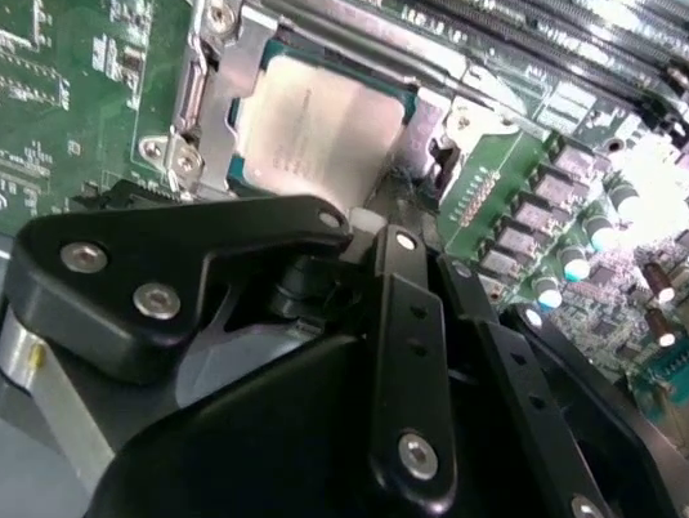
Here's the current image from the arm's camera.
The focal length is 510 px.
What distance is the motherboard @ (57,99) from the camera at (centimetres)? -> 15.7 centimetres
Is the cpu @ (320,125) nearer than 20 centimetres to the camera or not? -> yep
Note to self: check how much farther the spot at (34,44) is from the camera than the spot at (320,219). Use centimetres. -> 3.5 centimetres
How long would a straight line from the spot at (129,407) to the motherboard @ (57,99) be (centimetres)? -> 12.6 centimetres
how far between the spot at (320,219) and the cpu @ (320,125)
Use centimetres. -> 4.2 centimetres
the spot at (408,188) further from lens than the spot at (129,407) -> yep
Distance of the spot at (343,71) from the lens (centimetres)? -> 13.1 centimetres
